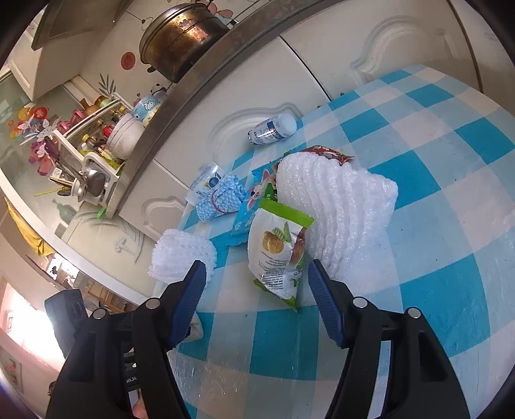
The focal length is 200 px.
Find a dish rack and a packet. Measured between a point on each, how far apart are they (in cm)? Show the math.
Dish rack: pixel (93, 159), depth ≈ 45.1 cm
Packet: pixel (277, 228), depth ≈ 12.2 cm
Offset in the image plane ≈ 56.9 cm
Depth offset = 45.1 − 12.2 = 32.9 cm
Straight-line distance = √(offset in the image plane² + depth offset²) = √(56.9² + 32.9²) = 65.7 cm
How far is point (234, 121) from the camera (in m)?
0.368
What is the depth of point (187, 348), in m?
0.173
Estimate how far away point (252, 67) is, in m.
0.280
